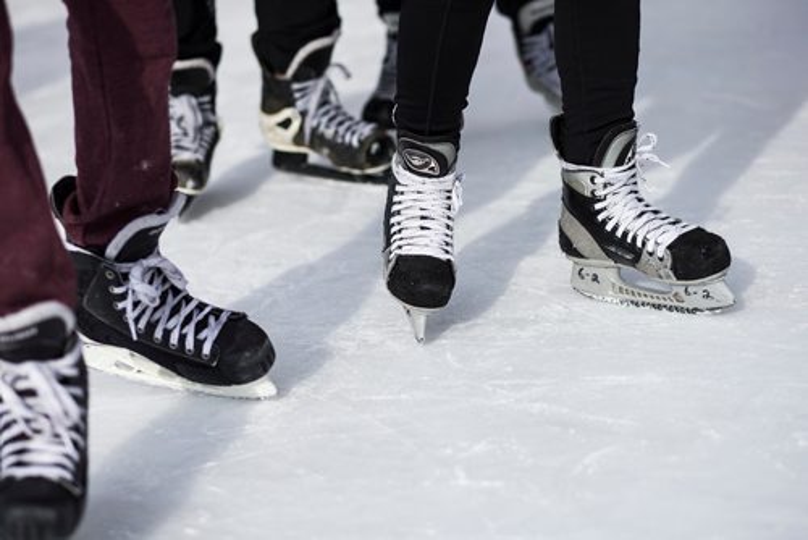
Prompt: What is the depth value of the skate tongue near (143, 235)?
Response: 2.53 m

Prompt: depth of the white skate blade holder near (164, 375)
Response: 2.58 m

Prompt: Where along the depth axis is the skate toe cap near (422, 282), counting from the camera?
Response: 2.67 m

